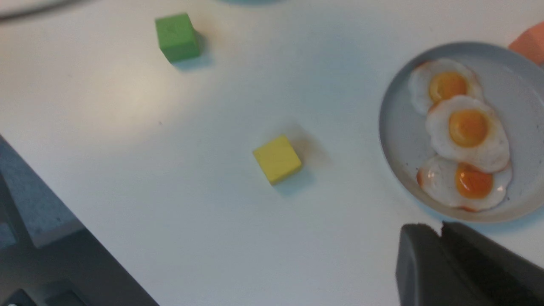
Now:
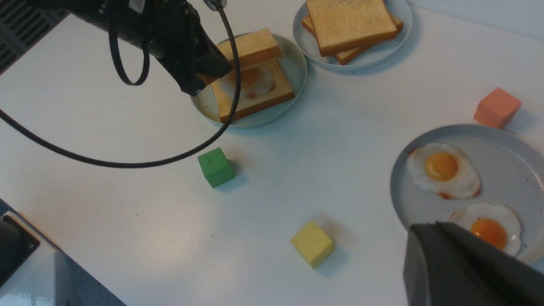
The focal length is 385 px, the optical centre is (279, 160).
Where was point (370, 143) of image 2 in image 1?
[373, 46]
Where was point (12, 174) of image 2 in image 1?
out of view
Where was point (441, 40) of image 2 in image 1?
out of view
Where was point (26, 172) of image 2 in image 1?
out of view
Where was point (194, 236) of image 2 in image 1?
[139, 120]
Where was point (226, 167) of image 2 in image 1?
[190, 41]
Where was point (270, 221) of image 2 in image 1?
[234, 120]
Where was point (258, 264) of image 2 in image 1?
[211, 167]
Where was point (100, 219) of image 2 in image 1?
[25, 76]
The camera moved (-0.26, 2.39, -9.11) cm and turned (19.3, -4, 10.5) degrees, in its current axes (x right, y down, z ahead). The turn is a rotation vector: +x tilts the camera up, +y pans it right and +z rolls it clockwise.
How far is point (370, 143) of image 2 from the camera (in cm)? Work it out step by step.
Same point in image 1: (373, 46)
Lens distortion: small
Corrected for the turn = (373, 46) rotated by (-19.3, 4, -10.5) degrees = (387, 160)
Shift in x = 387 − 370 = 17 px
Pixels from centre = 387 − 279 = 108 px
Depth = (focal length × move right − pixels from centre × move ahead) ÷ shift = (385 × (-0.26) − 108 × (-9.11)) ÷ 17 = (-100.1 − (-983.88)) ÷ 17 = 883.78 ÷ 17 = 52.0 cm
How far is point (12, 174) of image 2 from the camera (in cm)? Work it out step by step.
Same point in image 1: out of view, so can't triangulate
Estimated depth ≈ 61.7 cm
